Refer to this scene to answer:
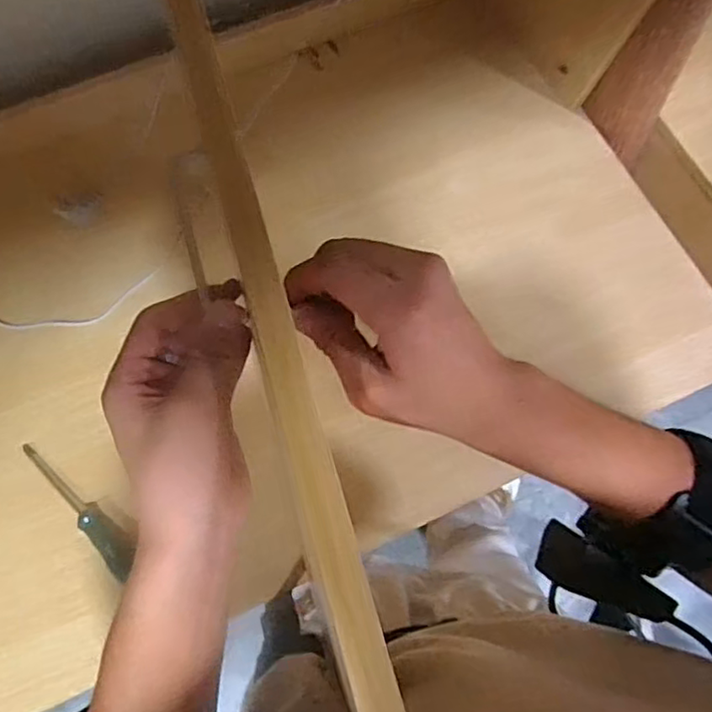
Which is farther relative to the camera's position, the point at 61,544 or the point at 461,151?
the point at 461,151

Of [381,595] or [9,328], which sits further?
[9,328]

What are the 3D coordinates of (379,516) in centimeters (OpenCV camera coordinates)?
(2.0, 15.9, 64.4)

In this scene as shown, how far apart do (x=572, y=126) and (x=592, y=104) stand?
4.3 centimetres

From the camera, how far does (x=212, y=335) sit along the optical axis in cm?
29.8

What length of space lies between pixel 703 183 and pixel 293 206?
19.17 inches

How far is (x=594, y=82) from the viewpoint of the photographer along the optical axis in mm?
765

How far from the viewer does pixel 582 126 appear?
2.533 feet

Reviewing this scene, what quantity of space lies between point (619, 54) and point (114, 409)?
0.687 meters

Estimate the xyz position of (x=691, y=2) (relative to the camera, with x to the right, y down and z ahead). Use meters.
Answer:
(0.328, -0.351, 0.662)

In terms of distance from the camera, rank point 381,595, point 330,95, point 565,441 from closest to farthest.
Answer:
point 565,441 → point 381,595 → point 330,95

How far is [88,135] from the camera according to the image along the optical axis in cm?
81.2

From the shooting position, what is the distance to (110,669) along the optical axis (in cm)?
29.0

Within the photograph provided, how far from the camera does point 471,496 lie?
651 mm

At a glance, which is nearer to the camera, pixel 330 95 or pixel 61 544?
pixel 61 544

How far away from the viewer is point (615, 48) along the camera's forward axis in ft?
2.370

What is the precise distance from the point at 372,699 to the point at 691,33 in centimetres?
73.0

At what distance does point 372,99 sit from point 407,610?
593 millimetres

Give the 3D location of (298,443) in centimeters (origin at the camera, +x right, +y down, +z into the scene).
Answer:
(-2.5, 3.7, 26.5)

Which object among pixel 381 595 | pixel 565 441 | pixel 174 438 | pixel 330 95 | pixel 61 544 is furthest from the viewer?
pixel 330 95

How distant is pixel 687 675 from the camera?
304 mm

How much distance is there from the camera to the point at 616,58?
2.398 ft

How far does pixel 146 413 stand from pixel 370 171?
566 mm
